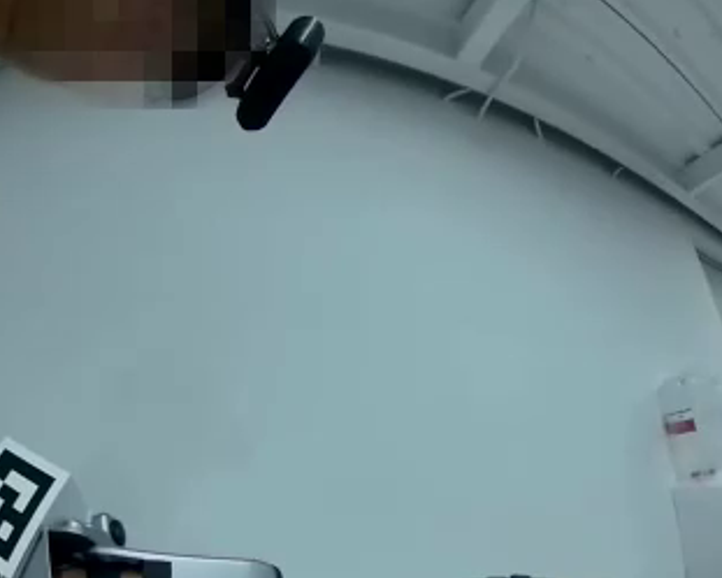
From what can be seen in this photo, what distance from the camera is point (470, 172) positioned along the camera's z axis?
1.438 meters

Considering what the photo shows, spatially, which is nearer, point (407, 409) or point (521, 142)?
point (407, 409)

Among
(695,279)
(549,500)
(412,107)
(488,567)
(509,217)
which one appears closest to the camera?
(488,567)

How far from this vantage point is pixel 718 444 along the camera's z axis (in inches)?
31.34

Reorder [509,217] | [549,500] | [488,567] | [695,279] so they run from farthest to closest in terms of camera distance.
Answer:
[695,279], [509,217], [549,500], [488,567]

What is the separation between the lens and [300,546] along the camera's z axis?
0.665m

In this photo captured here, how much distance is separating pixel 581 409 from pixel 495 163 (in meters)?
1.137

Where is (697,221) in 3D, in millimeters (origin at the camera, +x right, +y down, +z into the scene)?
(2835, -869, 2269)

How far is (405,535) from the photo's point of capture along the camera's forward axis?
27.76 inches

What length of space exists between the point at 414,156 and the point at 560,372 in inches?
38.55

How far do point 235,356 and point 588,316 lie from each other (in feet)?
4.126

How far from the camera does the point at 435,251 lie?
3.852 feet

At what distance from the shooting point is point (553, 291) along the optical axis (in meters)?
1.239

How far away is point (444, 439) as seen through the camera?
0.851 m

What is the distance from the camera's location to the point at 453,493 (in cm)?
77.7

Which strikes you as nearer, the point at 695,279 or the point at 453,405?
the point at 453,405

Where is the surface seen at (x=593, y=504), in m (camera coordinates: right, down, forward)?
(0.727, 0.693, 0.813)

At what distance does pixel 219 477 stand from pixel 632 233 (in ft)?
7.315

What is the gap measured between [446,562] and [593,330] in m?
1.061

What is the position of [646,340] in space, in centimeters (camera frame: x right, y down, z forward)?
(131.8, 16.4, 127.9)

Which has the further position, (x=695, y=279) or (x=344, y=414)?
(x=695, y=279)

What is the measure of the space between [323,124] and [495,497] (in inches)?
54.16

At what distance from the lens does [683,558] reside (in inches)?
28.47
